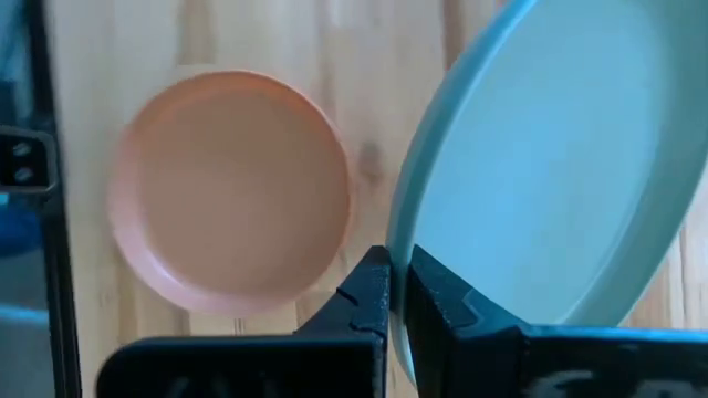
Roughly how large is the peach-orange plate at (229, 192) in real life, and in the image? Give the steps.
Real size ~ 18.7 cm
Opposite edges: (113, 230), (344, 156)
Apparent size = sqrt((344 - 113)**2 + (230 - 156)**2) = 243 px
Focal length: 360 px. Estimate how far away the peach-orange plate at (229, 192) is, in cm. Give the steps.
Distance from the camera = focal length * real size / apparent size = 360 * 18.7 / 243 = 27.7 cm
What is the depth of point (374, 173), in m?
0.287
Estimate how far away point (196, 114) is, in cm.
28.6
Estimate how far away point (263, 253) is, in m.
0.288
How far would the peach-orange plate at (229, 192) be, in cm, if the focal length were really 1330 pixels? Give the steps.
Distance from the camera = focal length * real size / apparent size = 1330 * 18.7 / 243 = 102.3 cm
